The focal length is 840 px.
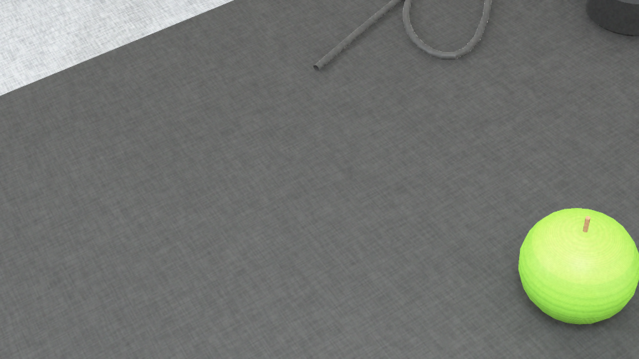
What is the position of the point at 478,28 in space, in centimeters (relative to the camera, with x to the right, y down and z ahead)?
(12.3, -11.7, 64.5)

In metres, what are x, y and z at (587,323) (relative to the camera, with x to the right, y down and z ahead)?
(0.142, 0.077, 0.445)

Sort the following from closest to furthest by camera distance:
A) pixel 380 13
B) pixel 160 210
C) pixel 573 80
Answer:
1. pixel 160 210
2. pixel 573 80
3. pixel 380 13

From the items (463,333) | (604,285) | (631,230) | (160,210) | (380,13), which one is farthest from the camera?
(380,13)

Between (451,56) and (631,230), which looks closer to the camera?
(631,230)

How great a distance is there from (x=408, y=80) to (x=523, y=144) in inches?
4.08

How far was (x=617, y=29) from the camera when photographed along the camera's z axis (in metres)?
0.625

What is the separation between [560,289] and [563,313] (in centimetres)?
1.6

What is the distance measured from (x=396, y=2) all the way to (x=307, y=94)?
0.125 meters

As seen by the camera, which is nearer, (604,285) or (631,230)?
(604,285)

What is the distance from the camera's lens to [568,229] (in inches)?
17.05

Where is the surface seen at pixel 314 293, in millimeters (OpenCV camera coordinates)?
(-3, 67, 490)

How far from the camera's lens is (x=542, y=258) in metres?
0.432

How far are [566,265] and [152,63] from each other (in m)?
0.375

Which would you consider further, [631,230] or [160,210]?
[160,210]

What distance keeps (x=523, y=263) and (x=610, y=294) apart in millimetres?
47

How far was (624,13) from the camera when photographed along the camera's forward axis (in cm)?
61.3

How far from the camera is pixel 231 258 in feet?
1.688

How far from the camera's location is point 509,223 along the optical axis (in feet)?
1.683

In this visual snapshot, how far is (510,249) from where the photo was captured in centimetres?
49.9

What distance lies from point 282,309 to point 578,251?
16.8 centimetres

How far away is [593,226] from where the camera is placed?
1.417ft

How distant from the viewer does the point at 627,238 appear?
1.424 feet
